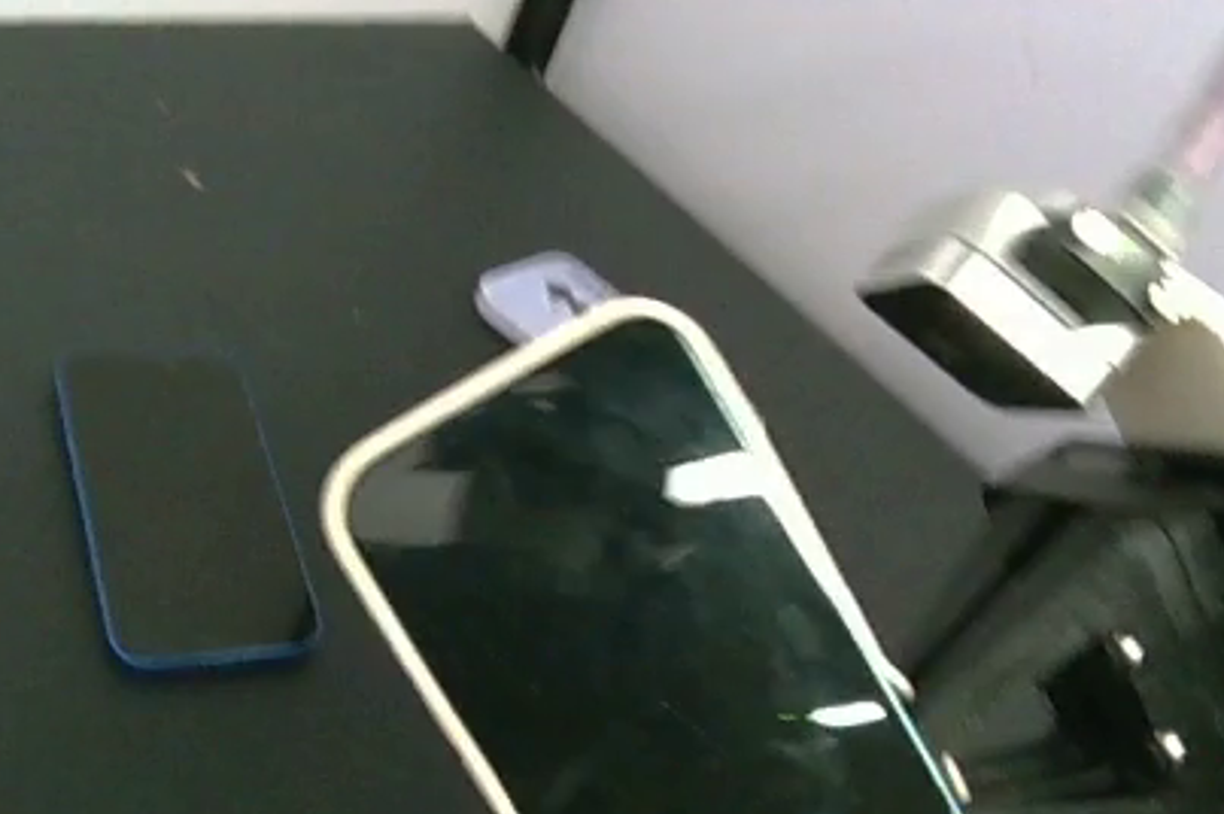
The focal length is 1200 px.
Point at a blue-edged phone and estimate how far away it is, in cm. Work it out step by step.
Pixel: (189, 536)
Endpoints: (85, 528), (279, 489)
Apparent span = sqrt((279 - 85)^2 + (528 - 489)^2) = 198 px
Physical span: about 7.0 cm
Depth = focal length * physical span / apparent span = 1200 * 7.0 / 198 = 42.4 cm
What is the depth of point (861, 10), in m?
0.710
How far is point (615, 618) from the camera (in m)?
0.212
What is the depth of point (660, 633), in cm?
21.3
